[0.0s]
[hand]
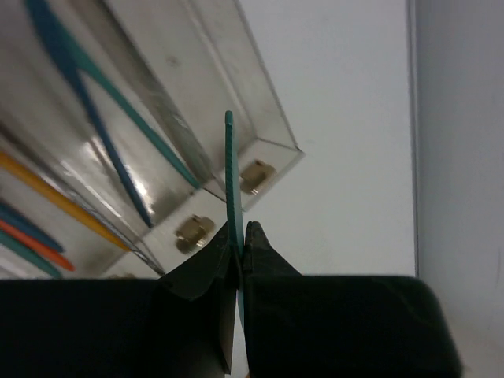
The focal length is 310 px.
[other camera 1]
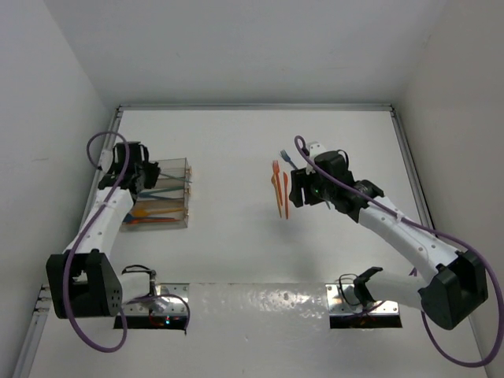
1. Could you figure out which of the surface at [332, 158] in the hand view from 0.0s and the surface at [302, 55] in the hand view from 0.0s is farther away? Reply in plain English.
Between the surface at [332, 158] in the hand view from 0.0s and the surface at [302, 55] in the hand view from 0.0s, the greater distance from the camera belongs to the surface at [332, 158] in the hand view from 0.0s.
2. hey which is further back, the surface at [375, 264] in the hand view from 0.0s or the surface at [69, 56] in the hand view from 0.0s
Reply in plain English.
Of the two, the surface at [375, 264] in the hand view from 0.0s and the surface at [69, 56] in the hand view from 0.0s, the farther is the surface at [375, 264] in the hand view from 0.0s.
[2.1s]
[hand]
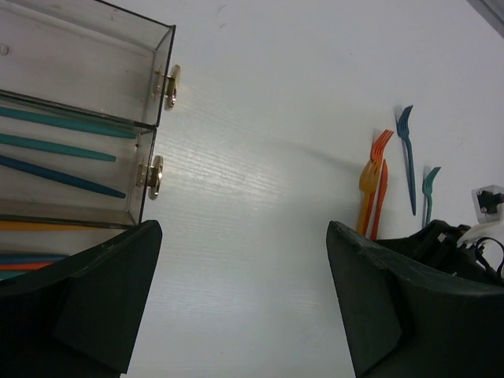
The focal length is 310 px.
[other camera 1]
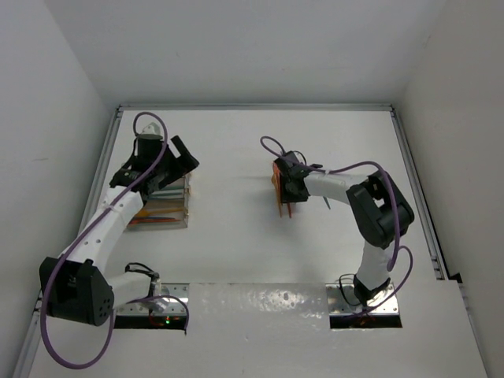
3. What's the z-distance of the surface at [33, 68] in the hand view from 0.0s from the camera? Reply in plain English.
The distance from the camera to the surface at [33, 68] in the hand view from 0.0s is 19.3 centimetres.
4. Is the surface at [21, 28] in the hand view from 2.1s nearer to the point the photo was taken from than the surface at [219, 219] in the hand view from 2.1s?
yes
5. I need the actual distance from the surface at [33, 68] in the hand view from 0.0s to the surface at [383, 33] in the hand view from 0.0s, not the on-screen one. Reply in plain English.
The direct distance between the surface at [33, 68] in the hand view from 0.0s and the surface at [383, 33] in the hand view from 0.0s works out to 38.3 centimetres.
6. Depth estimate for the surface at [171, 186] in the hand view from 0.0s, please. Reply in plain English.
The depth of the surface at [171, 186] in the hand view from 0.0s is 28.0 centimetres.
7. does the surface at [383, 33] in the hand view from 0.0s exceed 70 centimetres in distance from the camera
no
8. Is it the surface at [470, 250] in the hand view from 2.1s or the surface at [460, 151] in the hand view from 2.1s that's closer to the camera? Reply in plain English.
Of the surface at [470, 250] in the hand view from 2.1s and the surface at [460, 151] in the hand view from 2.1s, the shallower in depth is the surface at [470, 250] in the hand view from 2.1s.
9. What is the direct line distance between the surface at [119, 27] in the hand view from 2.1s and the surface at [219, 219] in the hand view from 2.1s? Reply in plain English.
The surface at [119, 27] in the hand view from 2.1s and the surface at [219, 219] in the hand view from 2.1s sit about 20.2 centimetres from each other.
